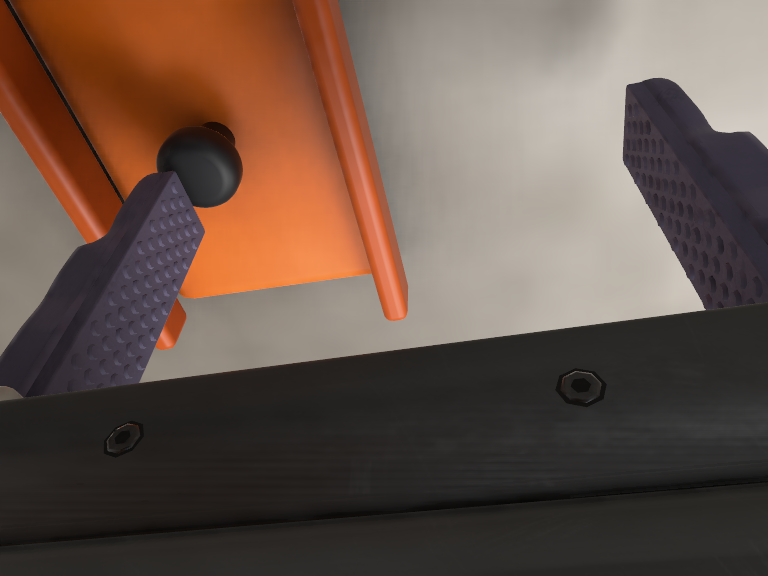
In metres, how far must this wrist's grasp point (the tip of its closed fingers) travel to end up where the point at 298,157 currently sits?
0.038

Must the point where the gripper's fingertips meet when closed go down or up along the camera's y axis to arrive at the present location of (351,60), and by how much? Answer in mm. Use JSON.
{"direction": "up", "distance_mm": 27}

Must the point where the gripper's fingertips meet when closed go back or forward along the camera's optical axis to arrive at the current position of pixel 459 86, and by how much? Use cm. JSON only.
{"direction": "forward", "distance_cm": 2.2}

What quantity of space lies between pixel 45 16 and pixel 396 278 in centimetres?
11.6

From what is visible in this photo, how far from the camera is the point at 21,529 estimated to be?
0.200ft

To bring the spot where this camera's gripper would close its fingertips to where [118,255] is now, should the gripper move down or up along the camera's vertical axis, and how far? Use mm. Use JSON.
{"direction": "down", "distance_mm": 24}

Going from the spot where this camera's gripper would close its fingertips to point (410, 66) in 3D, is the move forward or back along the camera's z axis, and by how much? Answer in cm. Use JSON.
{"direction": "forward", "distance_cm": 1.8}

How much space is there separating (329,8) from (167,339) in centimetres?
12.3

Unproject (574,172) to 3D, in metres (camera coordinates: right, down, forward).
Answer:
(0.060, -0.036, 0.187)

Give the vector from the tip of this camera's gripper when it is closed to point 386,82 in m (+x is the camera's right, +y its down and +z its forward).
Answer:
(-0.002, -0.028, 0.022)

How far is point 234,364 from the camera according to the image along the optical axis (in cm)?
25.4

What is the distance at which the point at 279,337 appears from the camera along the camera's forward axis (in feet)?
0.793

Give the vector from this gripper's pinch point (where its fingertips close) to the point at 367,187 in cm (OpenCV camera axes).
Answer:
(-0.7, 0.4, 1.0)

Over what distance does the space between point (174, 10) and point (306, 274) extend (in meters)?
0.089

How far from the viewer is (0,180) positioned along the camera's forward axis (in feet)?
0.652

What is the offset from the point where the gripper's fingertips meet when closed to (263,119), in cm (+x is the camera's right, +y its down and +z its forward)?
(-3.7, -1.6, 1.8)

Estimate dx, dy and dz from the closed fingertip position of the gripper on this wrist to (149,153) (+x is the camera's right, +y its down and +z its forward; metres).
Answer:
(-0.072, -0.009, 0.027)

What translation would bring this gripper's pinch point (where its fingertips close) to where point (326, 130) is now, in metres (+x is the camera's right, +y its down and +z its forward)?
(-0.019, -0.014, 0.019)

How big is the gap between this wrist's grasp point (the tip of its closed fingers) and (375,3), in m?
0.045

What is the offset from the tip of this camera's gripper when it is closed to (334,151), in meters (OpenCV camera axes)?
(-0.017, -0.009, 0.023)
